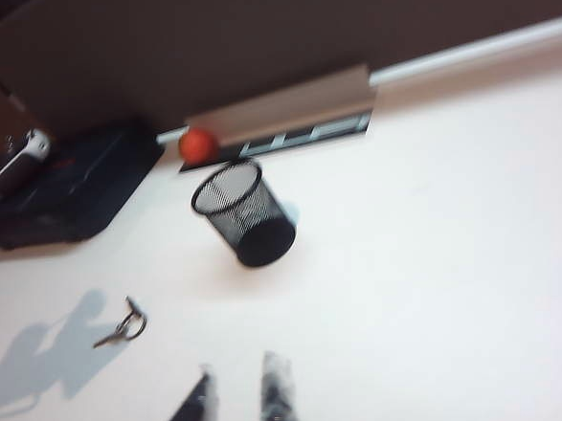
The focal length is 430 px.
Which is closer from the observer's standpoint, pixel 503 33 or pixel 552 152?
pixel 552 152

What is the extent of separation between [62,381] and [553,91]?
26.57 inches

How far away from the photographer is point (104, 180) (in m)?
0.792

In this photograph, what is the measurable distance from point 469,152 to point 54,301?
2.070 ft

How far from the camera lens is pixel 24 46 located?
846 millimetres

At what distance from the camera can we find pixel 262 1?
0.647 meters

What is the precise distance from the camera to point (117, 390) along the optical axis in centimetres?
47.7

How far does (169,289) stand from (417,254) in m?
0.317

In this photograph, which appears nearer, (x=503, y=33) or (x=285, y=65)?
(x=503, y=33)

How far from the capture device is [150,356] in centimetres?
49.1

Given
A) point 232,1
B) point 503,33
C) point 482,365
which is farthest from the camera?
point 232,1

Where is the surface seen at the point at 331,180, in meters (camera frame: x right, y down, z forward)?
(0.067, -0.040, 0.573)

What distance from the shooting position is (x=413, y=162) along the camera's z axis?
1.721 ft

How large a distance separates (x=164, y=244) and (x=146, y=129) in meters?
0.338

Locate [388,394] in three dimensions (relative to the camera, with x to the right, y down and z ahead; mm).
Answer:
(82, 142, 336)

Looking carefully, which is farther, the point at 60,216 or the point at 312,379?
the point at 60,216

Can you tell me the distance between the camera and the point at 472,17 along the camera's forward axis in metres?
0.585

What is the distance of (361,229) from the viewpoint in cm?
48.0

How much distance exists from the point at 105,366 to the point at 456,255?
409mm

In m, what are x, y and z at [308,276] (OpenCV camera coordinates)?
(0.030, 0.071, 0.465)

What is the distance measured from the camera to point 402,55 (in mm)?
651

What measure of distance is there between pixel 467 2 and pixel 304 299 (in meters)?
0.444

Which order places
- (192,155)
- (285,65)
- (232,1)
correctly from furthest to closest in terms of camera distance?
1. (192,155)
2. (285,65)
3. (232,1)
